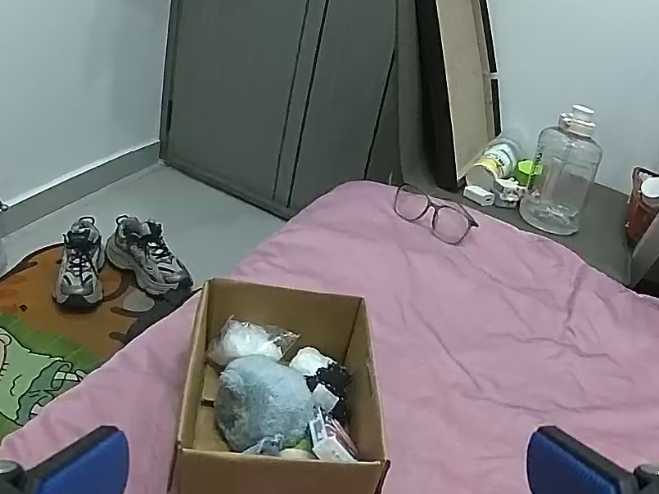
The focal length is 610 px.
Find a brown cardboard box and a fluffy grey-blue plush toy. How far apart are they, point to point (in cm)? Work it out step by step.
Brown cardboard box: pixel (211, 481), depth ~ 43.0 cm
Fluffy grey-blue plush toy: pixel (265, 399), depth ~ 49.2 cm
Difference across the image ~ 6.3 cm
Depth difference = 49.2 - 43.0 = 6.2 cm
Total distance = sqrt(difference across the image**2 + depth difference**2) = sqrt(6.3**2 + 6.2**2) = 8.8 cm
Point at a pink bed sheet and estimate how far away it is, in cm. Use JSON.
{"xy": [498, 336], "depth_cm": 72.5}
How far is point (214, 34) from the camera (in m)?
1.64
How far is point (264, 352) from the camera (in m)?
0.56
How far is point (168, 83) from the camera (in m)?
1.80
